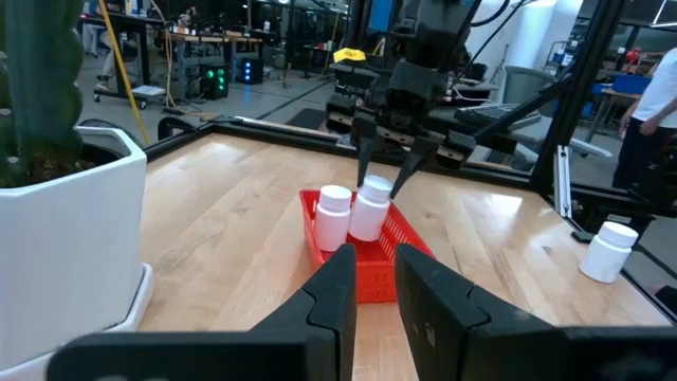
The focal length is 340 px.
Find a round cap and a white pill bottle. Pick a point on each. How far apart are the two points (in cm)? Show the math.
Round cap: pixel (615, 233), depth ~ 41.7 cm
White pill bottle: pixel (372, 200), depth ~ 37.7 cm
Gap across the image ~ 30.5 cm
Depth gap = 41.7 - 37.7 = 4.0 cm
Total distance = sqrt(gap across the image**2 + depth gap**2) = sqrt(30.5**2 + 4.0**2) = 30.8 cm
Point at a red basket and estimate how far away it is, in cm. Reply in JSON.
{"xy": [398, 233], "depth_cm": 38.0}
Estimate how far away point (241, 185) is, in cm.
52.7
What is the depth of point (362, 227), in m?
0.39
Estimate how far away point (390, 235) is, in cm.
39.9
